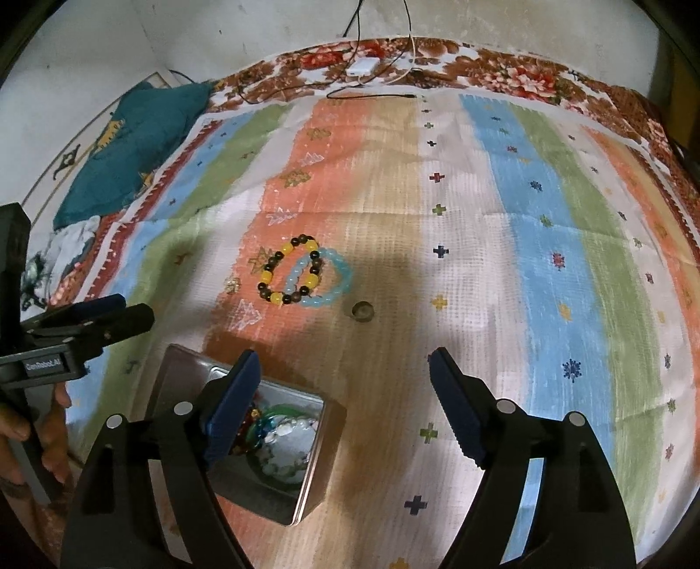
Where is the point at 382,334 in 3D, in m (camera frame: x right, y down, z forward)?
(0.029, 0.041, 0.229)

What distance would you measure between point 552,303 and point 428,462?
0.188 meters

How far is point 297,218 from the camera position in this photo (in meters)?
0.317

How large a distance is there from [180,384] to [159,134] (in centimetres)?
71.5

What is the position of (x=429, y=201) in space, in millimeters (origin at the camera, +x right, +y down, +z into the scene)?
(95, -100, 299)

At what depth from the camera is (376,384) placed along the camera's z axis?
20.6cm

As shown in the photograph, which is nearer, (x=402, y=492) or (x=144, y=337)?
(x=402, y=492)

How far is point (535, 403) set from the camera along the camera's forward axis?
0.554ft

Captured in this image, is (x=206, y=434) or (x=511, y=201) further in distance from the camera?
(x=511, y=201)

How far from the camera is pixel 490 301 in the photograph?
0.225m

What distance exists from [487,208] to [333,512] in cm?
33.8

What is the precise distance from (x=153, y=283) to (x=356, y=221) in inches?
11.64

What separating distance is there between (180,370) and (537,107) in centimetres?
81.6

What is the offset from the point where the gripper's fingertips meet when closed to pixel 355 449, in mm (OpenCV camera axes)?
(4, 89, 52)

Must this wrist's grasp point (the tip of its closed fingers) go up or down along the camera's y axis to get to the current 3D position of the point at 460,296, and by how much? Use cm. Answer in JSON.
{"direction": "up", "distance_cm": 2.8}

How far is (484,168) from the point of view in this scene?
12.11 inches

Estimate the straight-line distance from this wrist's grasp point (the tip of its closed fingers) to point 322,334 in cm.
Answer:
11.4

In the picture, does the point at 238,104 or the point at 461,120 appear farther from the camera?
the point at 238,104

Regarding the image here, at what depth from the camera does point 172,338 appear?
25.7cm

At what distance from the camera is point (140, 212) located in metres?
0.432

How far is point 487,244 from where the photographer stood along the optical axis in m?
0.253

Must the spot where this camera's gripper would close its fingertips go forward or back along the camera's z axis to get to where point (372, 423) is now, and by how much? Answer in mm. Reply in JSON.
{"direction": "forward", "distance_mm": 61}

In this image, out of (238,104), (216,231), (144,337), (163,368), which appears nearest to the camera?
(163,368)

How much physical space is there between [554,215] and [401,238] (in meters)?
0.207

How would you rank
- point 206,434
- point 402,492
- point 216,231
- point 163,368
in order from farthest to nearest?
point 216,231 → point 163,368 → point 402,492 → point 206,434

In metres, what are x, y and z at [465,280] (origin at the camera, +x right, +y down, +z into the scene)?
(0.111, -0.006, 0.240)

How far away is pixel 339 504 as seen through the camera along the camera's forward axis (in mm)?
155
